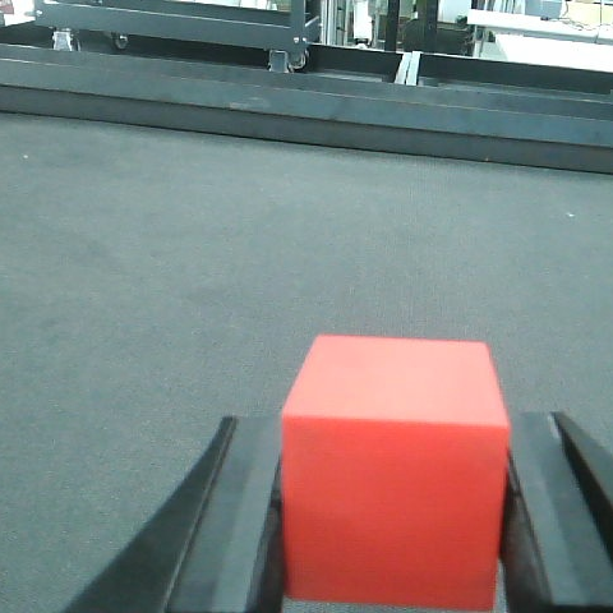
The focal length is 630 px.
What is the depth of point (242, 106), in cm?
91.5
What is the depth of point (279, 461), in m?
0.09
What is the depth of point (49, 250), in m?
0.60
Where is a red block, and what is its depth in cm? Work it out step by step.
Position in the image: (395, 441)
Opposite edges: (281, 466), (507, 477)
Size in the image = sqrt((507 - 281)**2 + (477 - 466)**2) = 226 px
Physical size ~ 3.3 cm
Distance = focal length * physical size / size in the image = 630 * 3.3 / 226 = 9.2 cm
